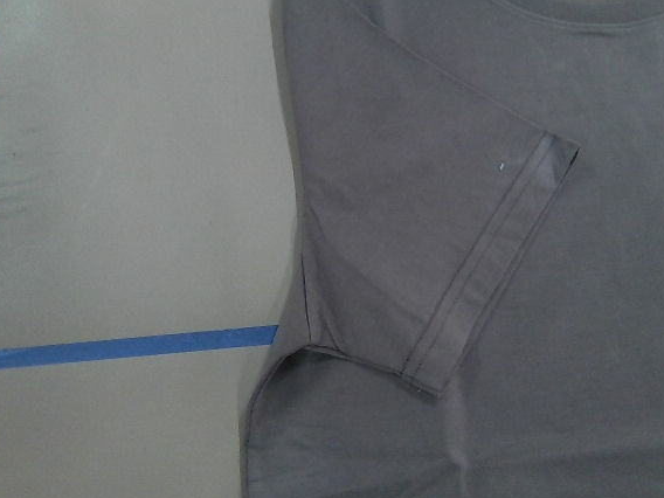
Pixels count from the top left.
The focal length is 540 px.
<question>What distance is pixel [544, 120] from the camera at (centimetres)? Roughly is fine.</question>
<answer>33 cm</answer>
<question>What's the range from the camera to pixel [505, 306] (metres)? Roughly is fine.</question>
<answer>0.30 m</answer>
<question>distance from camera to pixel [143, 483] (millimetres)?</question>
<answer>269 mm</answer>
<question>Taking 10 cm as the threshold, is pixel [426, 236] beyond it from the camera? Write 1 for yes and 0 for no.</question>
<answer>1</answer>
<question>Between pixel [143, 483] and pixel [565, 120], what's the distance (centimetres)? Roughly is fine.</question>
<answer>31 cm</answer>
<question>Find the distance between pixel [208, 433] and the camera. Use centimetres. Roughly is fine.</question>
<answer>28 cm</answer>
